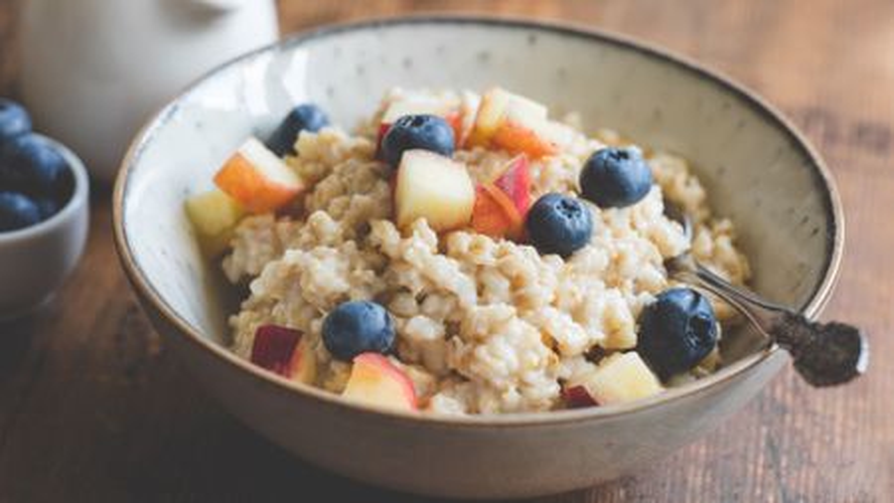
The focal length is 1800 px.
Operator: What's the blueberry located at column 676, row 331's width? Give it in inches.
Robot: around 0.6 inches
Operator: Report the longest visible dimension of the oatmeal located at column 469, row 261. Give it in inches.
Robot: around 4.5 inches
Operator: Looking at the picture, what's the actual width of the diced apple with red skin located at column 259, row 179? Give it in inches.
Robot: around 0.7 inches
